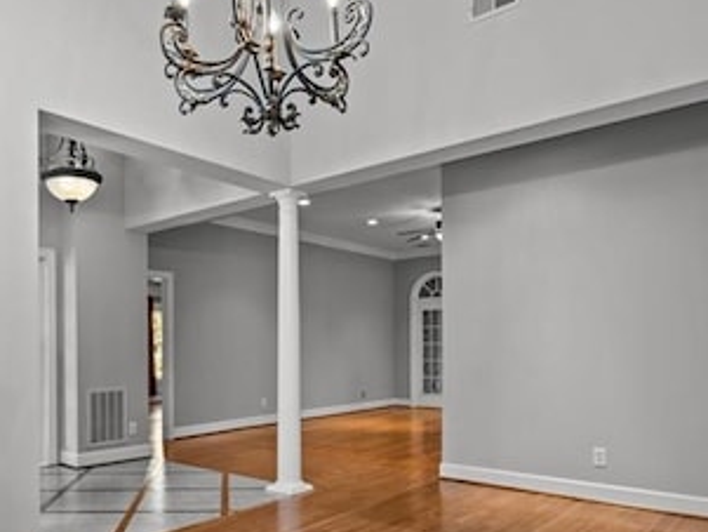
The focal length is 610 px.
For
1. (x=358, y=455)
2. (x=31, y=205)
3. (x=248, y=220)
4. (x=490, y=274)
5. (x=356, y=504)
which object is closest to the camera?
(x=31, y=205)

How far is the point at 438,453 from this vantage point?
6.81 meters

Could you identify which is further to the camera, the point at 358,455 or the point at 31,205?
the point at 358,455

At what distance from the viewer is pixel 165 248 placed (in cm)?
783

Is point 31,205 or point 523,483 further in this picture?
point 523,483

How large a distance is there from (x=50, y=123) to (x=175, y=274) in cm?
458

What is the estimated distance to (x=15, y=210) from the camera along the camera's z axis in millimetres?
3097

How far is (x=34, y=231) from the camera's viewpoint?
3189mm

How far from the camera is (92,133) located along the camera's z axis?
3669 millimetres

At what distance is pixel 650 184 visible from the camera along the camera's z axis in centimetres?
495

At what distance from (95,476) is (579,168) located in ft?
16.0

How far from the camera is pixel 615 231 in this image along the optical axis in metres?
5.03

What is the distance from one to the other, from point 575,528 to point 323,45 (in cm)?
405

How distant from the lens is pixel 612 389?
4873mm

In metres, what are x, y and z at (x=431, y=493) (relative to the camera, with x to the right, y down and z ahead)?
(0.60, 1.84, 4.93)

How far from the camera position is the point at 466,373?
5458 millimetres

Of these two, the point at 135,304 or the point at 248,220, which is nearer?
the point at 135,304

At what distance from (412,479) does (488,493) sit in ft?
2.37

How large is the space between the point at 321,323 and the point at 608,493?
6008 mm

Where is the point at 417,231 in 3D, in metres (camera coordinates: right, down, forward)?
(0.89, -0.46, 10.15)

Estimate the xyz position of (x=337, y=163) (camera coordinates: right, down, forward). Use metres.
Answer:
(-0.18, -0.77, 5.06)

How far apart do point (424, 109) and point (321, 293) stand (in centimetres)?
599

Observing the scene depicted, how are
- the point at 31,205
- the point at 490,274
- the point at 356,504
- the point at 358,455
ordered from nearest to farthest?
the point at 31,205 < the point at 356,504 < the point at 490,274 < the point at 358,455
